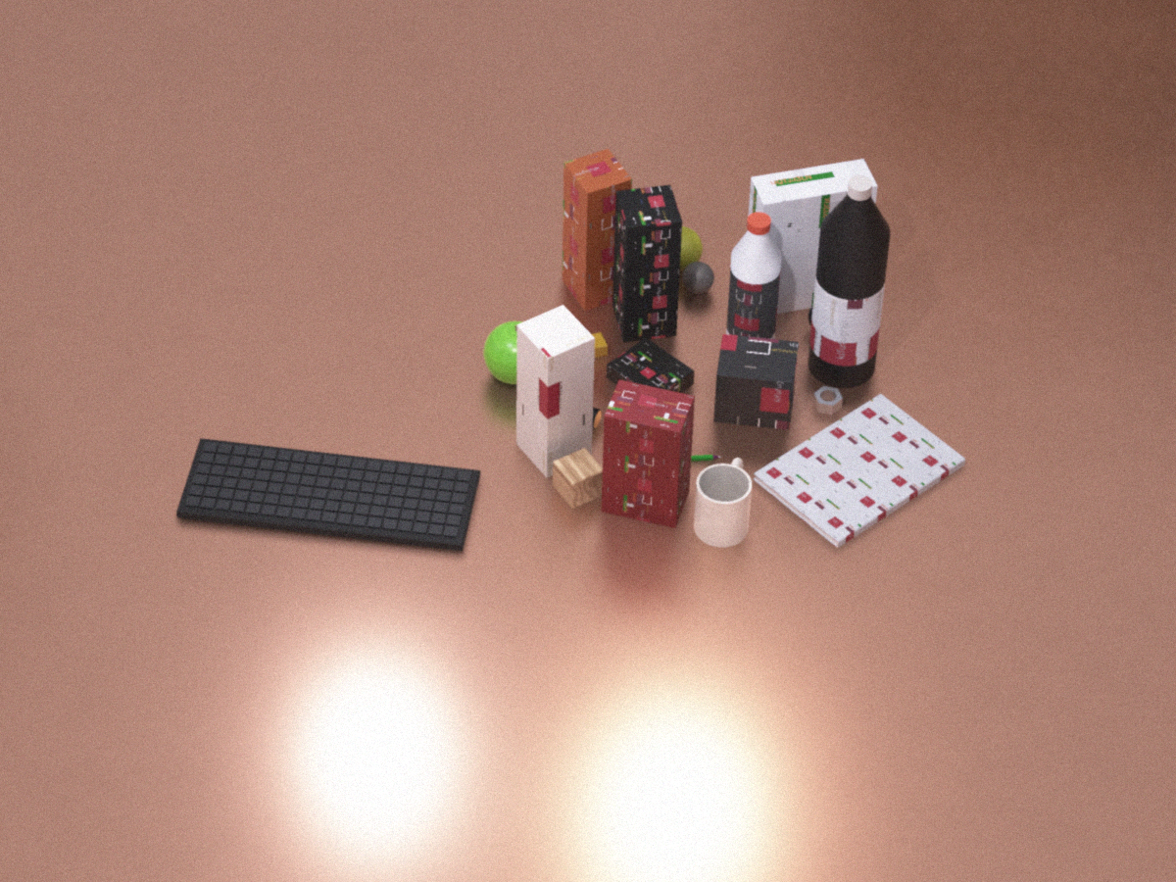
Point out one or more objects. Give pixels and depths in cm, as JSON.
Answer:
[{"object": "box", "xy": [647, 263], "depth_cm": 401.1}]

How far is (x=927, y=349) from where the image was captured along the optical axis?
410.5 centimetres

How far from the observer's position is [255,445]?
3.94 meters

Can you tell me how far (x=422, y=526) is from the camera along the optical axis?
3.84 m

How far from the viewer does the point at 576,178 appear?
13.182 feet

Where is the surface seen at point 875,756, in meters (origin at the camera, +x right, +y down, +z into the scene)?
(0.333, 0.364, 3.623)

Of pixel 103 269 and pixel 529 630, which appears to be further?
pixel 103 269

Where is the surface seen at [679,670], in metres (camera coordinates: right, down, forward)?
(0.108, 0.272, 3.709)

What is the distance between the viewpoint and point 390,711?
11.998 feet

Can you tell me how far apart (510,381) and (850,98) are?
773 millimetres

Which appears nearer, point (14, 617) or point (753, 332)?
point (14, 617)

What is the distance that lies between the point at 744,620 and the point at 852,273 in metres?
0.47

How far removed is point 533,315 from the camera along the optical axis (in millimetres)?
4138

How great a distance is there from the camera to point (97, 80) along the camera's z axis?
4466 millimetres

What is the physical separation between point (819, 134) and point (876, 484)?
27.32 inches

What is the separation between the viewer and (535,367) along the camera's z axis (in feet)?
12.54

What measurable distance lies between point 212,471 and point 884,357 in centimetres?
88.9
